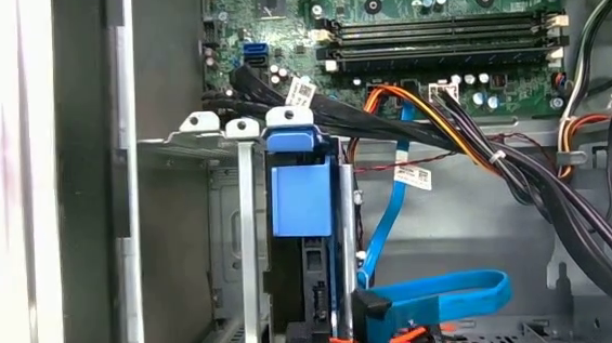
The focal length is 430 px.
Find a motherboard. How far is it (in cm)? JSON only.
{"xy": [346, 1], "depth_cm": 29.9}
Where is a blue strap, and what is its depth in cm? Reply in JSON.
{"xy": [385, 226], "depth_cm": 24.7}
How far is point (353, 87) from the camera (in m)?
0.295
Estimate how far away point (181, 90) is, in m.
0.257
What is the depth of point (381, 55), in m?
0.289
